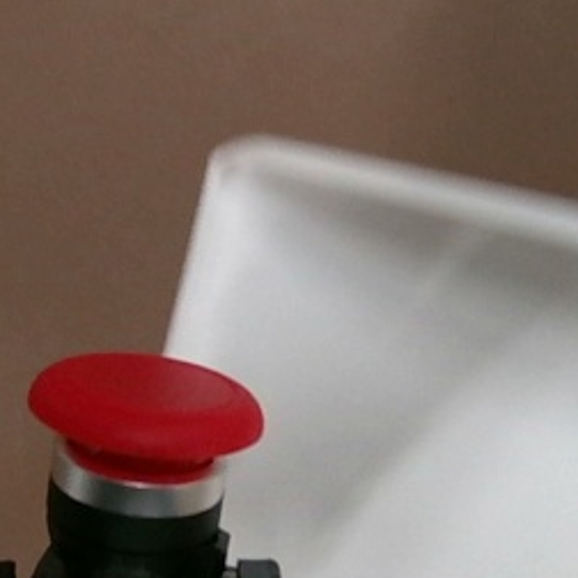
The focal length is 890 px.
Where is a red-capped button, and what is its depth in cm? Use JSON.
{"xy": [163, 411], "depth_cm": 13.9}
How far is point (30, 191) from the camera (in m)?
0.348
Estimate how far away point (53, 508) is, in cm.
14.5
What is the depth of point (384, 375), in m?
0.323
